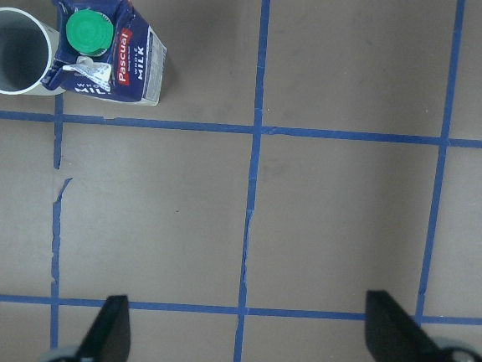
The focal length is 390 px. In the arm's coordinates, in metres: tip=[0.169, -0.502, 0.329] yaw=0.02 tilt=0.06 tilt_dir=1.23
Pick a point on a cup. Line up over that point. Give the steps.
Cup: at (10, 47)
Where the gripper would land: (221, 191)
Error right in the image ≈ -0.237 m
Error up in the image ≈ 0.175 m
Image right, in the arm's axes = (cos(yaw), sin(yaw)) = (cos(0.02), sin(0.02)) = (1.000, 0.020)
Image up, in the arm's axes = (-sin(yaw), cos(yaw)) = (-0.020, 1.000)
Move = error right * image right + error up * image up = -0.237 * (1.000, 0.020) + 0.175 * (-0.020, 1.000) = (-0.240, 0.170) m
Goal = tip + move = (0.169, -0.502) + (-0.240, 0.170) = (-0.071, -0.332) m
Distance to move = sqrt((-0.240)^2 + 0.170^2) = 0.294 m
Lined up already (within 0.02 m)? 0.294 >= 0.02, so no
